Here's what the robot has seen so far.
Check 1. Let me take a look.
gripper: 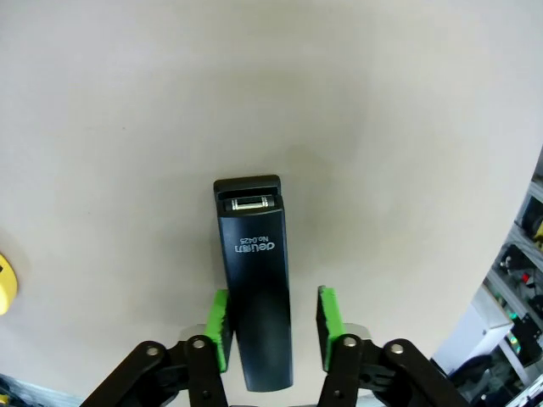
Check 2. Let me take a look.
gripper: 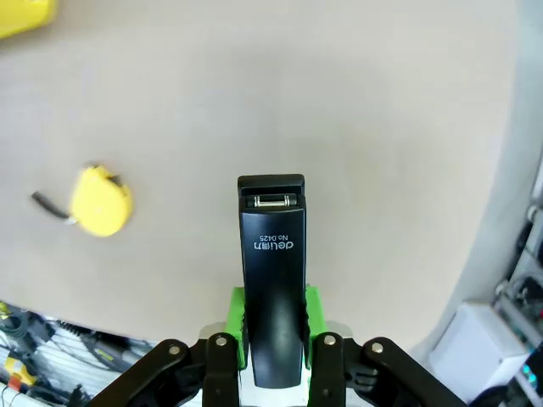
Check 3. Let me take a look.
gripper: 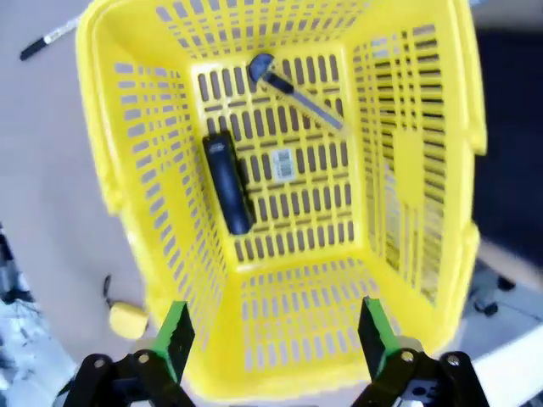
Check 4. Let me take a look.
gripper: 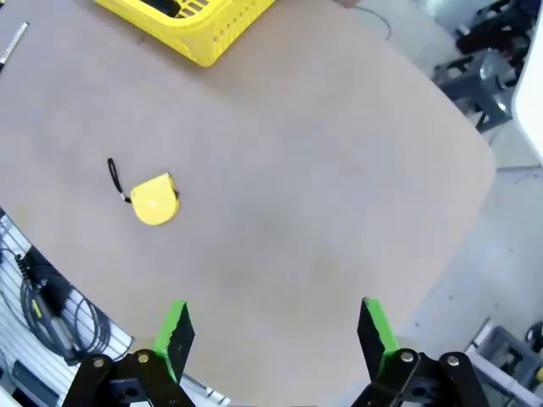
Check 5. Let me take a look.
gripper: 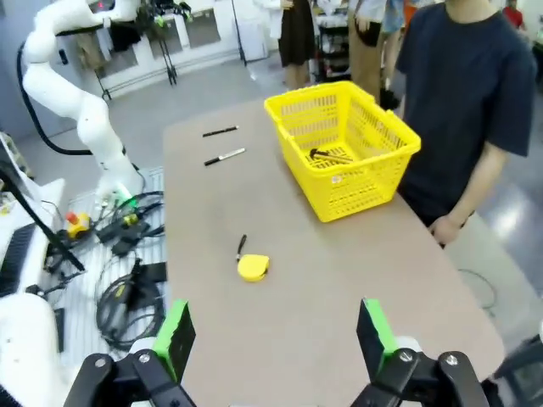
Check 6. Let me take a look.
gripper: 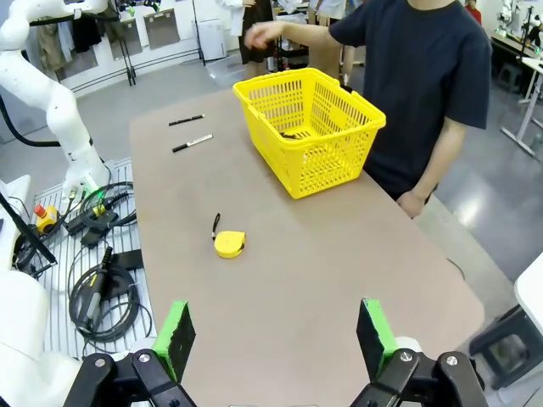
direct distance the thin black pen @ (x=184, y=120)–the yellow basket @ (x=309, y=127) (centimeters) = 45
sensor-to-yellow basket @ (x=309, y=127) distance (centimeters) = 93
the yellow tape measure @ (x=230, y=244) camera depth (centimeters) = 63
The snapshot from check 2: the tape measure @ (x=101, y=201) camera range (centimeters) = 26
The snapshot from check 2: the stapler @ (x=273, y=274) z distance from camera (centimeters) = 12
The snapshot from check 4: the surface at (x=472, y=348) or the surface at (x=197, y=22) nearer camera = surface at (x=197, y=22)
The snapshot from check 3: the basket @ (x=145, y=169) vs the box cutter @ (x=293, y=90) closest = basket
